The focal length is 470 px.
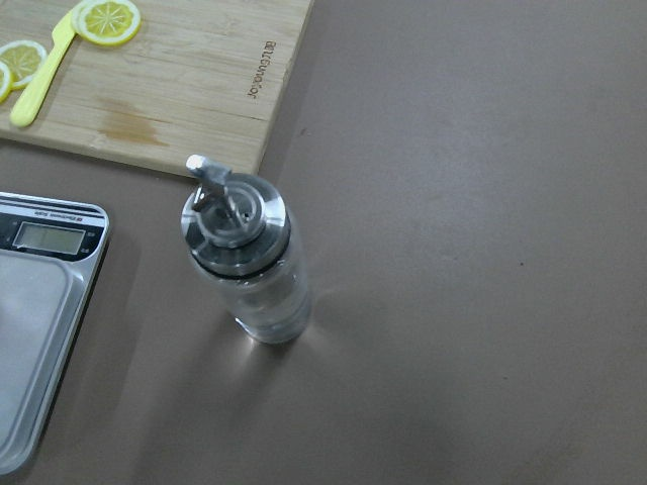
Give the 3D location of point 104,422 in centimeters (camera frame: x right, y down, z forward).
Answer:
(-16.1, 13.3, 34.2)

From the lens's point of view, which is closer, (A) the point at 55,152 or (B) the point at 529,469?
(B) the point at 529,469

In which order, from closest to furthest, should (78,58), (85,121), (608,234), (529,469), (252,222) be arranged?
1. (252,222)
2. (529,469)
3. (608,234)
4. (85,121)
5. (78,58)

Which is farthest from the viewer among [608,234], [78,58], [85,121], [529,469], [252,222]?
[78,58]

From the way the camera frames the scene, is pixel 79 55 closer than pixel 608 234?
No

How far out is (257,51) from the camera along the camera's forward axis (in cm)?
45.4

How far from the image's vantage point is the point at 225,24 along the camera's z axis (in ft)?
1.533

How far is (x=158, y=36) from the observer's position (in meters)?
0.462

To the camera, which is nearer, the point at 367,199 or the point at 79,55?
the point at 367,199

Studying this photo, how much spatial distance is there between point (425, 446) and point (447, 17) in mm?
414

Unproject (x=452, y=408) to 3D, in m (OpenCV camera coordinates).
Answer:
(0.094, 0.124, 0.345)

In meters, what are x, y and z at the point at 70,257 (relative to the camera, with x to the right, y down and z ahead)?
(-0.201, 0.013, 0.369)

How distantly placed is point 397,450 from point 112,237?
0.286 m

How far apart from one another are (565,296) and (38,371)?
399mm

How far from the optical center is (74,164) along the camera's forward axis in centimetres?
42.6

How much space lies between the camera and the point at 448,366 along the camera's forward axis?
357 mm

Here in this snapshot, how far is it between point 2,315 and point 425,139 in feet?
1.215

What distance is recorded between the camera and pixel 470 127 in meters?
0.437

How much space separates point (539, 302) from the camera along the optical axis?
37.5 cm

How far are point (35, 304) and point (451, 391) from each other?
31.2 cm

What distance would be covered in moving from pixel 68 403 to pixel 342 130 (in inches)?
12.54

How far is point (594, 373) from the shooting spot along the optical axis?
354 millimetres

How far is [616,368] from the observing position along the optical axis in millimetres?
356
